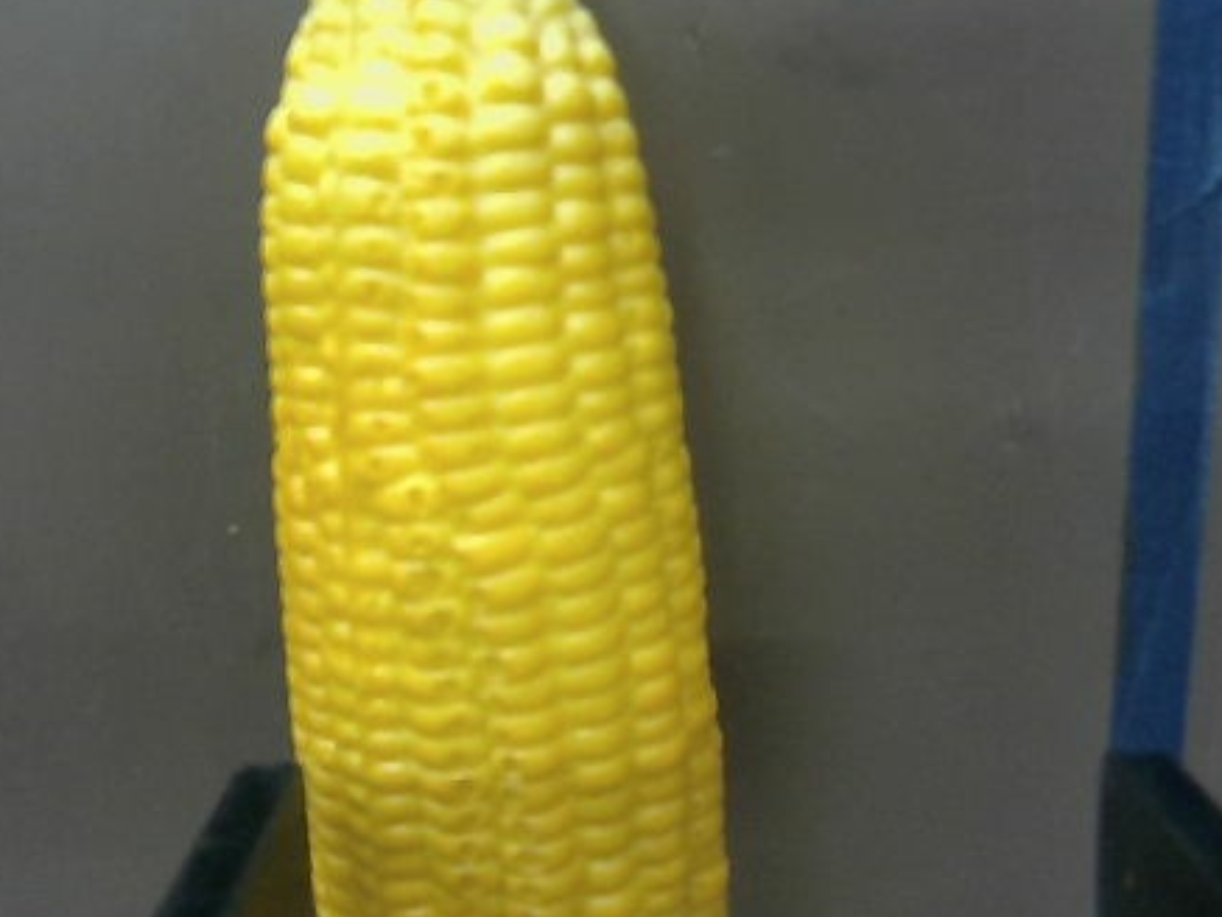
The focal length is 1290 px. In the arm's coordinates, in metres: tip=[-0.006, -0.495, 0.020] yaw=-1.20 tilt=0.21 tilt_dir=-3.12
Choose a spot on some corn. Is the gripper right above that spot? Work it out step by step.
Corn: pixel (507, 739)
Where the gripper would land: (692, 787)
Offset right in the picture ≈ -0.019 m
Offset up in the picture ≈ 0.022 m
Picture right, in the arm's axes = (cos(yaw), sin(yaw)) = (cos(-1.20), sin(-1.20)) = (0.362, -0.932)
Picture up, in the arm's axes = (-sin(yaw), cos(yaw)) = (0.932, 0.362)
Move = offset right * picture right + offset up * picture up = -0.019 * (0.362, -0.932) + 0.022 * (0.932, 0.362) = (0.014, 0.026) m
Target = tip + move = (-0.006, -0.495) + (0.014, 0.026) = (0.008, -0.469) m
Distance to move = sqrt(0.014^2 + 0.026^2) = 0.030 m
Lined up (within 0.02 m)? 0.030 >= 0.02, so no
